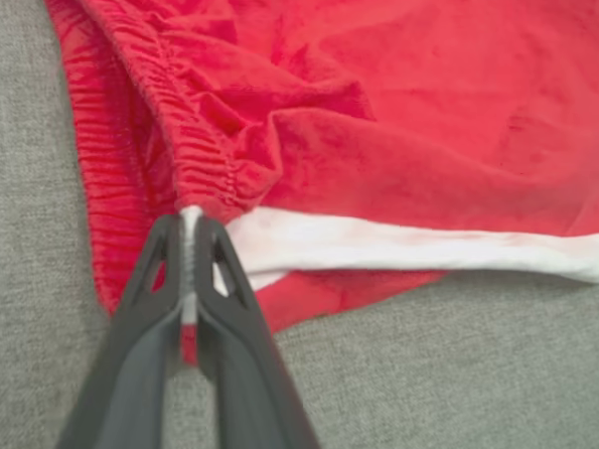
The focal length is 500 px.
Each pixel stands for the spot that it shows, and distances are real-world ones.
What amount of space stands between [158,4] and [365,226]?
0.309 feet

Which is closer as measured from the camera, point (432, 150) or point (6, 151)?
point (6, 151)

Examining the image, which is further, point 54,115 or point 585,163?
point 585,163

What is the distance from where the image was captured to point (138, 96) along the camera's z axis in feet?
0.443

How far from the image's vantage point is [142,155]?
131 millimetres

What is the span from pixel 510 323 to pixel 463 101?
0.272 feet

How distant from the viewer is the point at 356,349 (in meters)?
0.147

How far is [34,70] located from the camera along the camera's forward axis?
0.124m

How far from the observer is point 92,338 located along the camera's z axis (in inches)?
4.30

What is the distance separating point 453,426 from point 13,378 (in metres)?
0.124

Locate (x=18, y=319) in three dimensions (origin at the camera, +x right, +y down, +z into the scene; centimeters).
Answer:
(-6.3, 2.2, 10.2)

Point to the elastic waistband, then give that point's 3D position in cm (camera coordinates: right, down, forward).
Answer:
(134, 62), at (-4.4, -4.4, 12.7)

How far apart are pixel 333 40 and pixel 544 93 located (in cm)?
10.1

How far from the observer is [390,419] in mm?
147

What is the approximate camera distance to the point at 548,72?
0.237 m

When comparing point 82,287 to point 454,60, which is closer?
point 82,287

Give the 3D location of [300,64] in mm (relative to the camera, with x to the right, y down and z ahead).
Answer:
(0, -53, 168)

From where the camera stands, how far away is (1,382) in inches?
3.81
